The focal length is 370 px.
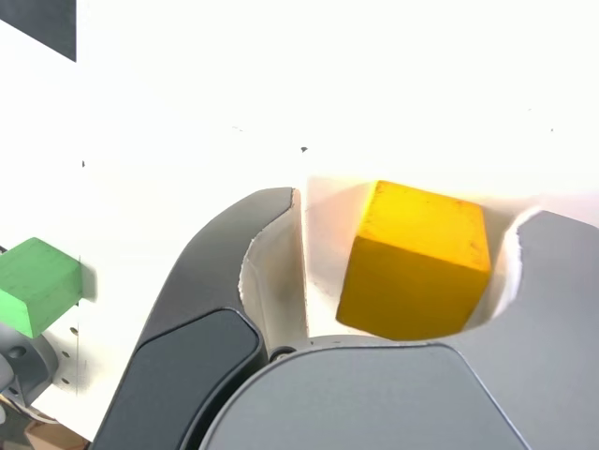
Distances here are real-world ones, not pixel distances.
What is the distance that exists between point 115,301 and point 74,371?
0.500 ft

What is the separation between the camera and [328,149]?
142 mm

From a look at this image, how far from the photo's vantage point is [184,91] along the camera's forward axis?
0.149 meters

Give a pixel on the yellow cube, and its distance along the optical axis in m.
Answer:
[416, 262], 0.105 m

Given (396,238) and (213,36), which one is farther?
(213,36)

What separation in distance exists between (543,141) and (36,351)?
1.303 feet

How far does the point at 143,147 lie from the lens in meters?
0.172

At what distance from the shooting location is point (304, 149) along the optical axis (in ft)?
0.475

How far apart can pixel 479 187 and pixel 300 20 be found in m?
0.085

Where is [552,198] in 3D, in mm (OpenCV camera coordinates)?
(87, -9, 124)

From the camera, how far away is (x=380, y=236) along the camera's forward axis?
0.353 ft

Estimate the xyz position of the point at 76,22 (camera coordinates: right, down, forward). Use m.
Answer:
(-0.091, -0.083, 0.149)

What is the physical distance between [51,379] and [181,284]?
1.258 ft

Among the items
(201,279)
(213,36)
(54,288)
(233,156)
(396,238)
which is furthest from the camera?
(54,288)

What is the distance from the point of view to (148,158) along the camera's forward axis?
0.174 metres

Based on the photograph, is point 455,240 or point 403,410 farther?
point 455,240

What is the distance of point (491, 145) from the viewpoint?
0.121m

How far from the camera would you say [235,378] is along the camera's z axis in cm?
6.3
